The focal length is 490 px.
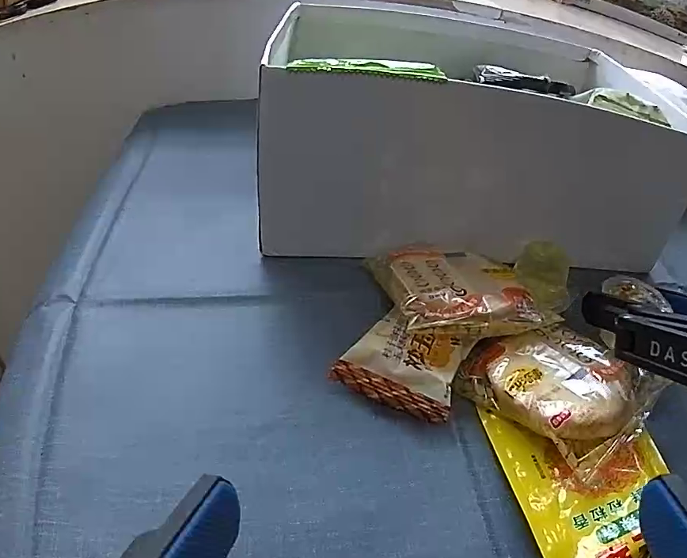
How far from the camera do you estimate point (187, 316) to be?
260mm

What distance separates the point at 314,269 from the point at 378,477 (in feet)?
0.45

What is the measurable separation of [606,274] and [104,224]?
0.36 meters

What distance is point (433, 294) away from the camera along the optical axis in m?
0.23

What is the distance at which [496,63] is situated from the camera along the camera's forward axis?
40.6 centimetres

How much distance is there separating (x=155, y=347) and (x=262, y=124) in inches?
4.98

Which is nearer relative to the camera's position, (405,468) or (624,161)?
(405,468)

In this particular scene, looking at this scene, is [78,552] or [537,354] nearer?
[78,552]

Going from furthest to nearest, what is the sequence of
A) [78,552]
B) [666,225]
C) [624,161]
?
[666,225] > [624,161] > [78,552]

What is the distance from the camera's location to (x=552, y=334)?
23.6 centimetres

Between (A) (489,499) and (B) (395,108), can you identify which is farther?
(B) (395,108)

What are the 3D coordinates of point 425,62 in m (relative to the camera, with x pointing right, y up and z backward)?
(0.066, 0.199, -0.408)

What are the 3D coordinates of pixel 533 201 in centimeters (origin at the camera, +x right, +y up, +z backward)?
(11.3, 4.9, -27.7)

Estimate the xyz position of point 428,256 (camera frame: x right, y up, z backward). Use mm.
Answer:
(47, 12, -267)

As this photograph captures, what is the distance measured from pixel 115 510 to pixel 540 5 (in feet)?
2.30

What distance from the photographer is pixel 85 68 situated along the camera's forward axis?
44.6 centimetres

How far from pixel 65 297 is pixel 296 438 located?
0.17m

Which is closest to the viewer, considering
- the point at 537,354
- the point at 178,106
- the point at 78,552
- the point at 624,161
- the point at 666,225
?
the point at 78,552

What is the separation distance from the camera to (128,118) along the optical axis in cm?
49.3

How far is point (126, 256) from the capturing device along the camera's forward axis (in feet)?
0.97

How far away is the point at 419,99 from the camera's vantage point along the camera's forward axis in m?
0.23

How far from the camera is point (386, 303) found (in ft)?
0.91

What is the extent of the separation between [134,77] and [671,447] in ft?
1.88
